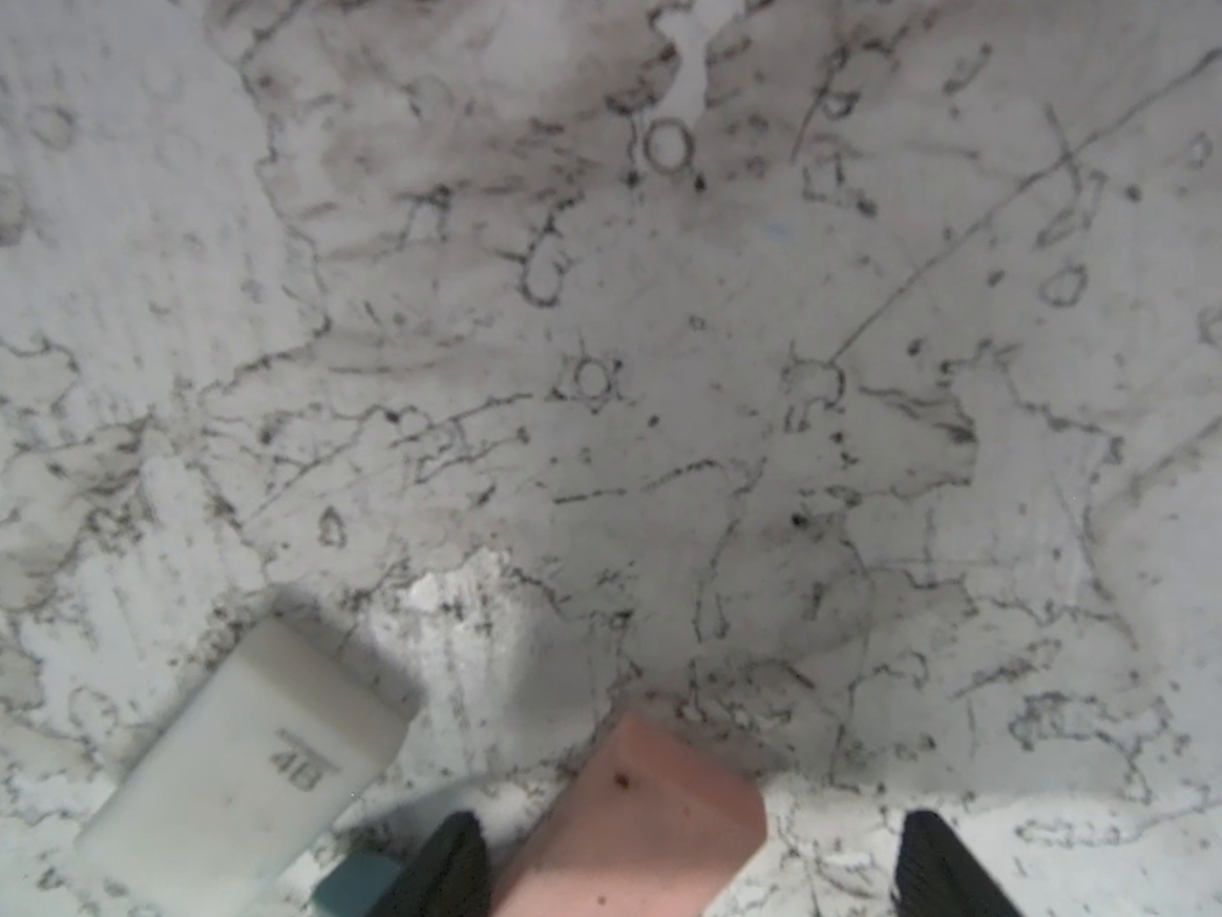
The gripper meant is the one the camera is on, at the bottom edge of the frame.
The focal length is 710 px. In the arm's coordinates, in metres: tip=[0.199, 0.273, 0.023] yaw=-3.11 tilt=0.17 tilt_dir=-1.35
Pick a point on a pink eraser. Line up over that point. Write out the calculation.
Pink eraser: pixel (633, 874)
Spot straight below the gripper: (704, 829)
Error right in the image ≈ -0.010 m
Error up in the image ≈ -0.008 m
Image right, in the arm's axes = (cos(yaw), sin(yaw)) = (cos(-3.11), sin(-3.11)) = (-1.000, -0.032)
Image up, in the arm's axes = (-sin(yaw), cos(yaw)) = (0.032, -1.000)
Move = error right × image right + error up × image up = -0.010 × (-1.000, -0.032) + (-0.008) × (0.032, -1.000) = (0.010, 0.008) m
Target = tip + move = (0.199, 0.273) + (0.010, 0.008) = (0.209, 0.281) m
Distance to move = √(0.010² + 0.008²) = 0.013 m
Lined up before moving (within 0.02 m)? 0.013 < 0.02, so yes
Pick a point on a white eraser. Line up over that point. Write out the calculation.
White eraser: pixel (252, 755)
Spot straight below the gripper: (704, 829)
Error right in the image ≈ -0.061 m
Error up in the image ≈ 0.013 m
Image right, in the arm's axes = (cos(yaw), sin(yaw)) = (cos(-3.11), sin(-3.11)) = (-1.000, -0.032)
Image up, in the arm's axes = (-sin(yaw), cos(yaw)) = (0.032, -1.000)
Move = error right × image right + error up × image up = -0.061 × (-1.000, -0.032) + 0.013 × (0.032, -1.000) = (0.061, -0.011) m
Target = tip + move = (0.199, 0.273) + (0.061, -0.011) = (0.260, 0.262) m
Distance to move = √(0.061² + (-0.011)²) = 0.062 m
Lined up before moving (within 0.02 m)? 0.062 ≥ 0.02, so no
